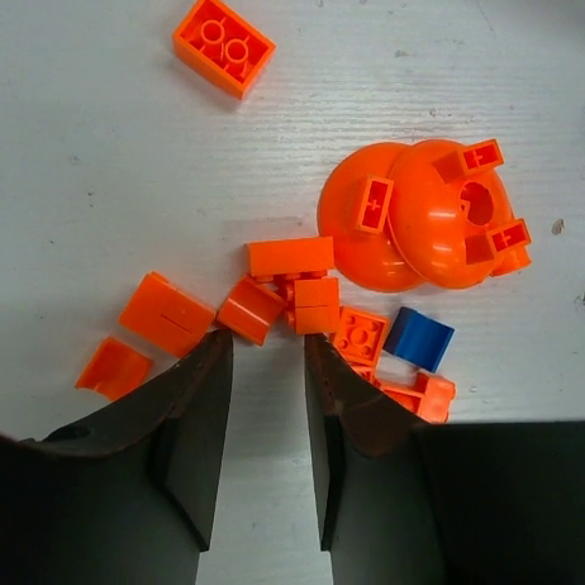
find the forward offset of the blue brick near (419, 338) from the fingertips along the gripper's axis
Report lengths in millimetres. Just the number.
5
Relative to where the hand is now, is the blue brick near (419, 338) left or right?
right
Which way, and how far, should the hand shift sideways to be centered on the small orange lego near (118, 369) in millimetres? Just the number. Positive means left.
+45
